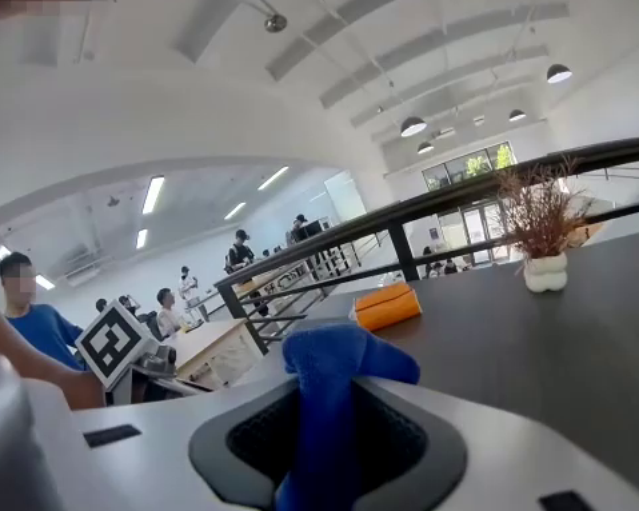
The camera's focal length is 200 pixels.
Query: Pixel <364, 322> closer than 0.9 ft to the lens? Return a boolean.
Result: false
Query: Depth of pixel <222, 287> from the viewer? I need it in feet. Leave out the unit.
Result: 5.2
Query: Say how far pixel <298, 159> is from pixel <222, 287>. I need it in feet. Leave out the unit.
Result: 7.5
Query: quick check: pixel <384, 220> or pixel <342, 139> closer to cam?
Result: pixel <384, 220>
Query: Find the distance between pixel <422, 260> and the camera. I need it in feet. Leave out the unit.
Result: 2.4
